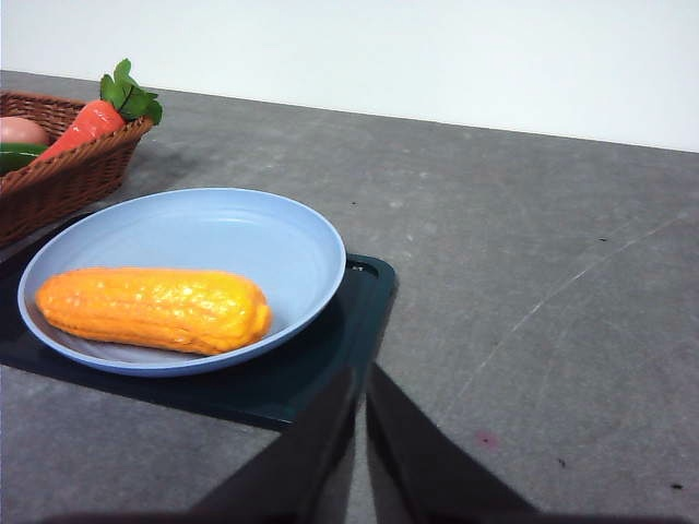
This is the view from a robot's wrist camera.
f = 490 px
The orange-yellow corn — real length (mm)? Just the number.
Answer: 131
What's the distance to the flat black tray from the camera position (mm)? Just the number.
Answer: 291
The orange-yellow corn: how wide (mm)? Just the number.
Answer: 43
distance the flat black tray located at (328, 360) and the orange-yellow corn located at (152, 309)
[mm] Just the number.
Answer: 101
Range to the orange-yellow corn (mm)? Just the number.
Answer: 263
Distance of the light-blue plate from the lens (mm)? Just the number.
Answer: 390
